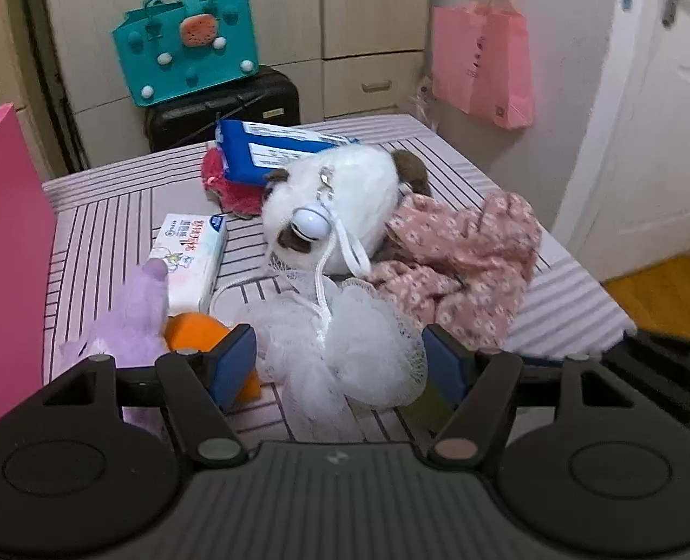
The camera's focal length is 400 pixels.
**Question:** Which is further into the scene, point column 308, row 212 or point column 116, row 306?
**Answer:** Point column 308, row 212.

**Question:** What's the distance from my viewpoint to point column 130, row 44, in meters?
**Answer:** ~0.619 meters.

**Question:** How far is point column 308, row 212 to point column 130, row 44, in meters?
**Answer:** ~0.730 meters.

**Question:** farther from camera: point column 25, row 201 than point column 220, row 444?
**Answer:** Yes.

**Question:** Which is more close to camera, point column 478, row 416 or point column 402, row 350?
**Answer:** Point column 478, row 416.

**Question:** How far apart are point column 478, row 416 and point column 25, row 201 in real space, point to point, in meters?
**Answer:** ~0.290 meters.

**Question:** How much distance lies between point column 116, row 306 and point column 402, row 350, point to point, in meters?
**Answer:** ~0.114 meters.

